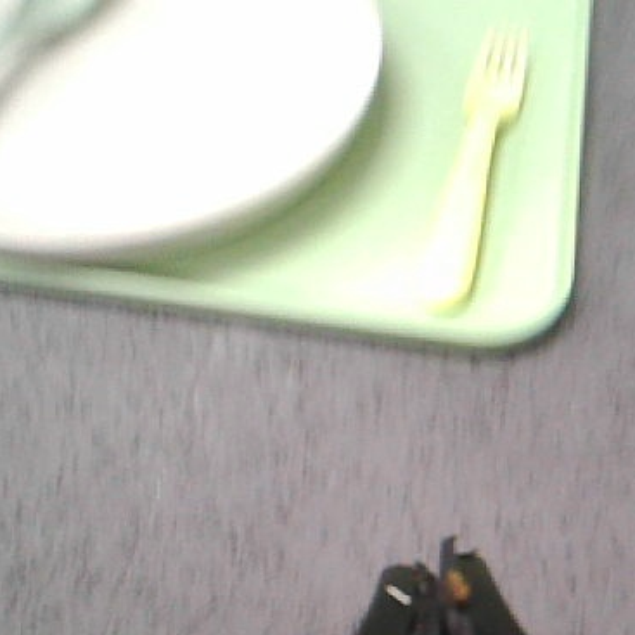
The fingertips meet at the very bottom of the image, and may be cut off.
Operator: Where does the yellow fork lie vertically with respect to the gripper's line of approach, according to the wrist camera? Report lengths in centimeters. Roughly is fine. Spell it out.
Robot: Up: seven centimetres.
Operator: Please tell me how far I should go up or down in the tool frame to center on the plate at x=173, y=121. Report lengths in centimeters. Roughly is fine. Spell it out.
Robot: Up: five centimetres.
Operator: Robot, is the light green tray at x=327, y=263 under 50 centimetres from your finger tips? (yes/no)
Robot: Yes.
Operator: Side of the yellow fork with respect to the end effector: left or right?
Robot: Right.
